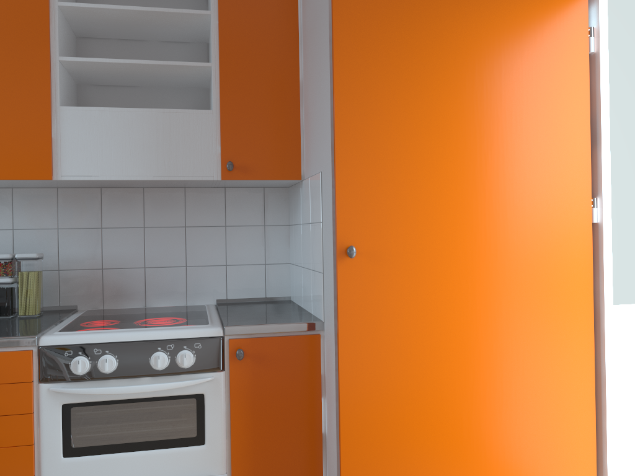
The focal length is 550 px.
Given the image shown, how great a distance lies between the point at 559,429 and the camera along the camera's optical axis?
6.06 ft

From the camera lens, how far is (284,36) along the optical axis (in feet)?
7.57

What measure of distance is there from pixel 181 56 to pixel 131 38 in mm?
235

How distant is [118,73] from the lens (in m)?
2.33

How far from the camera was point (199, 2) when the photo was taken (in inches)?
102

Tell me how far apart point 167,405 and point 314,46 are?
142 cm

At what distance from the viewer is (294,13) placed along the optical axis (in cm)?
232

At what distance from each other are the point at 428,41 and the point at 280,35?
0.74m

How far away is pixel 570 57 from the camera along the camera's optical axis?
1855 millimetres

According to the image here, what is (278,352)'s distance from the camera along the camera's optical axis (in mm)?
1982

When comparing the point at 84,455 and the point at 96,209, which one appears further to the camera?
the point at 96,209

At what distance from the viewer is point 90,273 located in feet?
8.19

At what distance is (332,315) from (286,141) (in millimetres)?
800

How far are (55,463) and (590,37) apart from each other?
230cm

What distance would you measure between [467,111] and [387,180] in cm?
36

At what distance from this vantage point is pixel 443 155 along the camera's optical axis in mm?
1805

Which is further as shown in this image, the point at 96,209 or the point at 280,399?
the point at 96,209

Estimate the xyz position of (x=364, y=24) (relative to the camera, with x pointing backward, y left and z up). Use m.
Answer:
(-1.78, -0.20, 0.67)

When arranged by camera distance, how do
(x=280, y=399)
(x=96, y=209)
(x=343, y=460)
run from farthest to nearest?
(x=96, y=209), (x=280, y=399), (x=343, y=460)

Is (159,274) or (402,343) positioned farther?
(159,274)

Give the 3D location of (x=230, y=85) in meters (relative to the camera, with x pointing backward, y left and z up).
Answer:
(-2.26, 0.29, 0.60)

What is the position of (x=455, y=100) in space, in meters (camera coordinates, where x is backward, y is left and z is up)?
(-1.81, -0.51, 0.43)

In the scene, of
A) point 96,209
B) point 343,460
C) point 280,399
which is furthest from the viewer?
point 96,209
